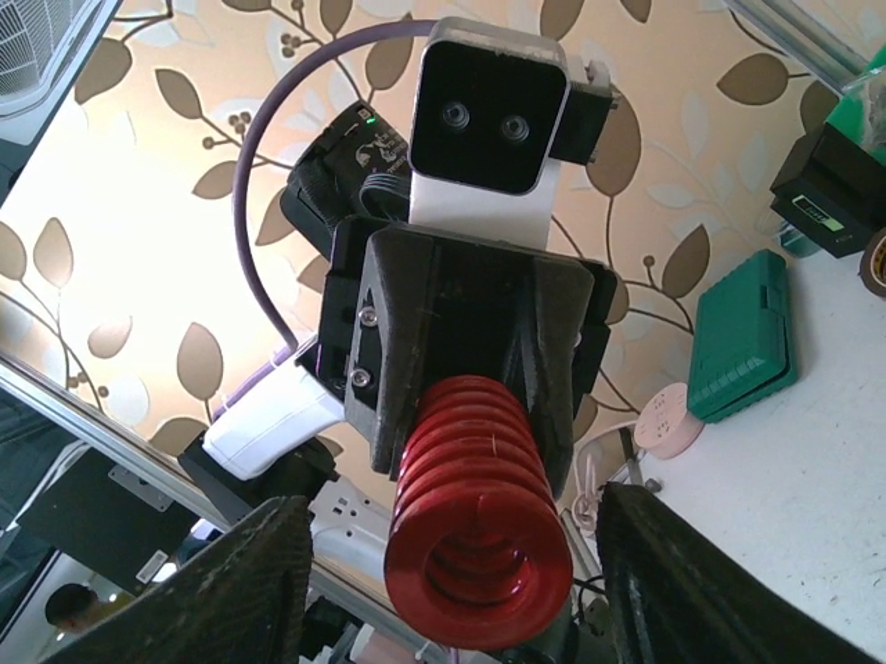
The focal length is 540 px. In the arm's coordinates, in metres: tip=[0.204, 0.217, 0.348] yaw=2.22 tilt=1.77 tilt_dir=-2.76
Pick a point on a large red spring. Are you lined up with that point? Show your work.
Large red spring: pixel (478, 560)
Going straight down, the gripper lands at: (459, 526)
Error right in the image: about -0.002 m
Error up in the image: about -0.004 m
Image right, in the arm's axes = (cos(yaw), sin(yaw)) = (cos(2.22), sin(2.22)) = (-0.605, 0.797)
Image up, in the arm's axes = (-sin(yaw), cos(yaw)) = (-0.797, -0.605)
Move = error right * image right + error up * image up = -0.002 * (-0.605, 0.797) + (-0.004) * (-0.797, -0.605) = (0.004, 0.001) m
New position = tip + move = (0.204, 0.217) + (0.004, 0.001) = (0.208, 0.218) m
Length of the move = sqrt(0.004^2 + 0.001^2) = 0.004 m
Lined up (within 0.02 m)? 0.004 < 0.02, so yes
